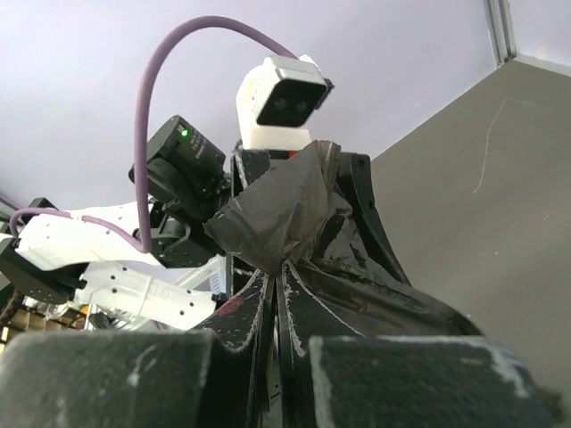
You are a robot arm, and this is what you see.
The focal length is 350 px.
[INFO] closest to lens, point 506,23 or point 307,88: Point 307,88.
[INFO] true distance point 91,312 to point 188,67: 0.777 metres.
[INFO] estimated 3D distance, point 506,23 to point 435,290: 0.597 metres.
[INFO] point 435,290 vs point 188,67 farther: Point 188,67.
